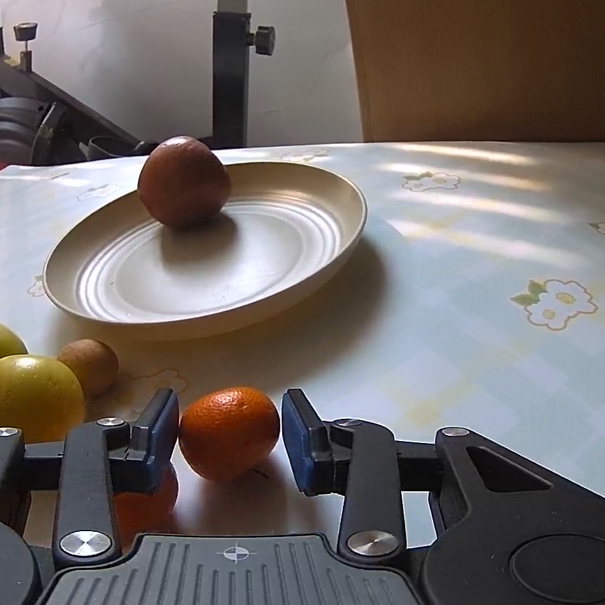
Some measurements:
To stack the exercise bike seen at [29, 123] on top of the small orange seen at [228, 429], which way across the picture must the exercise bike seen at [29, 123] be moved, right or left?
right
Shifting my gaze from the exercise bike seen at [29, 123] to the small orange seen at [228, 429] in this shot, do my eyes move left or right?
right
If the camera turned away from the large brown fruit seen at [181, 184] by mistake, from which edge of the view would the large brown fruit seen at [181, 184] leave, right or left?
left
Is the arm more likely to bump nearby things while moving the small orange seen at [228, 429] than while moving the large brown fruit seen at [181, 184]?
no
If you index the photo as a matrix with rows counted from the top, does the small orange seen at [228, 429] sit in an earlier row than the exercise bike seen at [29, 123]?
no
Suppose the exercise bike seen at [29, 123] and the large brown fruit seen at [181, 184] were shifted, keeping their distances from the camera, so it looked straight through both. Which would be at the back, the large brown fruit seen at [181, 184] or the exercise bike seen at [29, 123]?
the exercise bike
